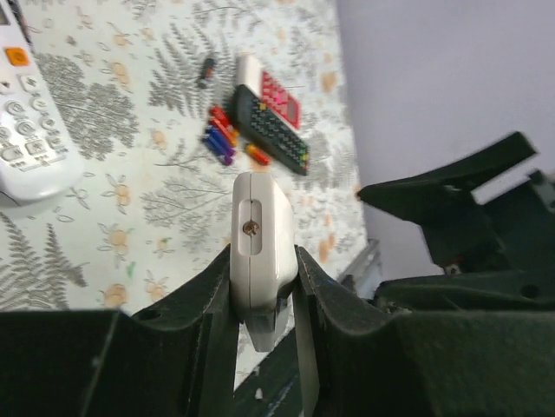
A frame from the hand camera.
Operator: Is the spot at (254, 319) in excess of 7 centimetres from the lens? Return a boolean.
Robot: true
Operator: Need the closer of the spot at (322, 52) and the spot at (119, 155) to the camera.
Robot: the spot at (119, 155)
Operator: Between the spot at (203, 316) and the spot at (453, 33), how much farther out is the latter?
Robot: approximately 56.1 centimetres
Operator: Distance between the spot at (192, 235) and the spot at (119, 155) please
Robot: approximately 9.9 centimetres
Operator: What is the distance between the spot at (453, 33) and the spot at (254, 319), measured point to point?
Robot: approximately 73.2 centimetres
Operator: Distance from the spot at (40, 370) to the spot at (322, 52)?
Robot: approximately 66.6 centimetres
Operator: I'd like the distance from the camera to the spot at (40, 370).
Robot: approximately 3.0 centimetres
